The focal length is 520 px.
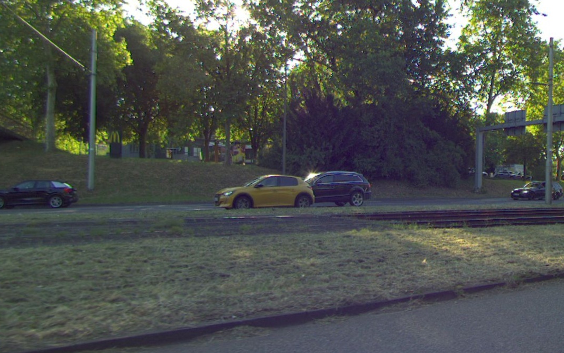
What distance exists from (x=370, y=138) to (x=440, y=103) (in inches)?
388

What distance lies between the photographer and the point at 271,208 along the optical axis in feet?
62.9

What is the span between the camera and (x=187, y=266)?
25.5ft

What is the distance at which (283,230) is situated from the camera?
12.2 m

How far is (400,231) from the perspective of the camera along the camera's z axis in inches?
457

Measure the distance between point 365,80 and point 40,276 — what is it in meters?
37.7

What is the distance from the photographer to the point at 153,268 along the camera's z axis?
7.85 m

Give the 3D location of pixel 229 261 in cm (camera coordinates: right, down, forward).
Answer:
(-76, 123, 812)

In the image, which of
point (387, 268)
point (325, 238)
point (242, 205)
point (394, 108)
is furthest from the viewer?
point (394, 108)

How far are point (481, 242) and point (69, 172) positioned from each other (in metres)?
32.8

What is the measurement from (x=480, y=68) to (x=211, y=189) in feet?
82.8

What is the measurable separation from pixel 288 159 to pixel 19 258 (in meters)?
32.8

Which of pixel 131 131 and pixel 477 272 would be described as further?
pixel 131 131

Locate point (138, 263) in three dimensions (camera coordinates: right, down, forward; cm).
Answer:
(-205, 123, 811)

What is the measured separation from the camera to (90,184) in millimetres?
35448

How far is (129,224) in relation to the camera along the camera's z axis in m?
14.3

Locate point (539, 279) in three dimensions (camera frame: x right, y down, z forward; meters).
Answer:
(3.62, 1.40, 6.85)

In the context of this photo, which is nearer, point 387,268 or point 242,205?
point 387,268

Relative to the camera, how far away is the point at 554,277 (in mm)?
7021

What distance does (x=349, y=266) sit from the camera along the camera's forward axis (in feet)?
24.9

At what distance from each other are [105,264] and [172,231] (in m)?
3.63

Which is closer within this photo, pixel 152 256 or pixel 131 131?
pixel 152 256

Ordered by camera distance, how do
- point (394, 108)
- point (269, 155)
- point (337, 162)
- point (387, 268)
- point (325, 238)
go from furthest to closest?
point (394, 108), point (269, 155), point (337, 162), point (325, 238), point (387, 268)
